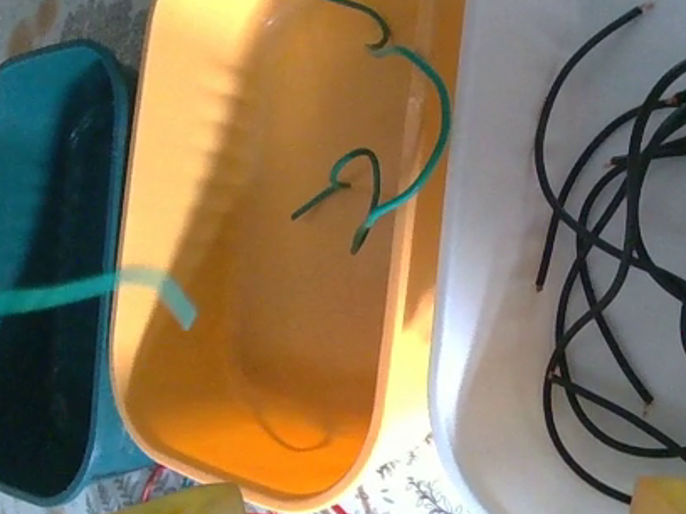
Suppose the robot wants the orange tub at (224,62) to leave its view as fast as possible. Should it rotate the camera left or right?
right
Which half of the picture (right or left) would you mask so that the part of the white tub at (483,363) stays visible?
left
